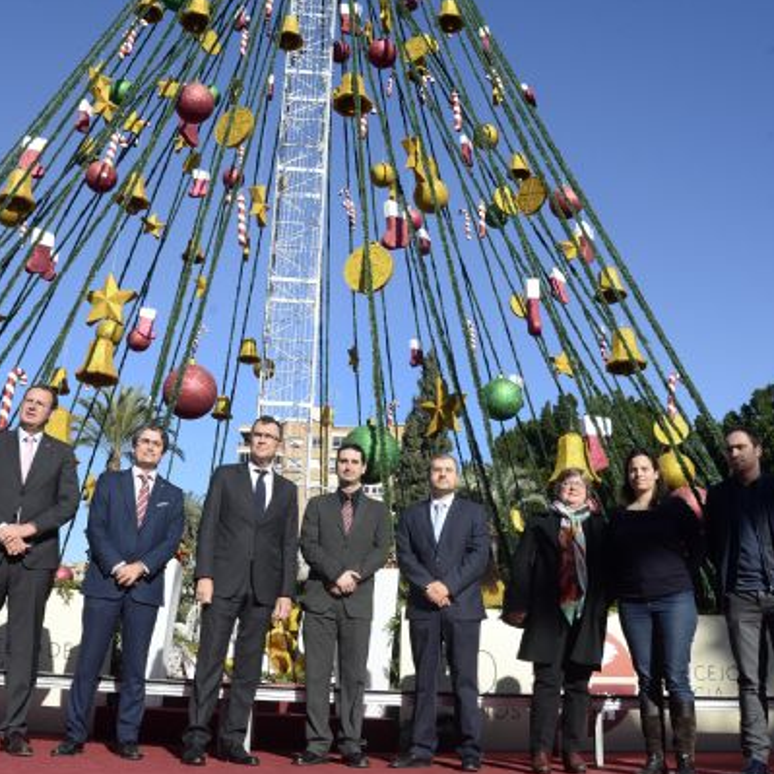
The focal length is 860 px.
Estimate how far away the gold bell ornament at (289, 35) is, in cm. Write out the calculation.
Opposite edges: (291, 13), (291, 51)
Real size ≈ 29.2 cm
Apparent size = 51 - 13 = 38 px
Distance from the camera = focal length × real size / apparent size = 860 × 29.2 / 38 = 660.8 cm
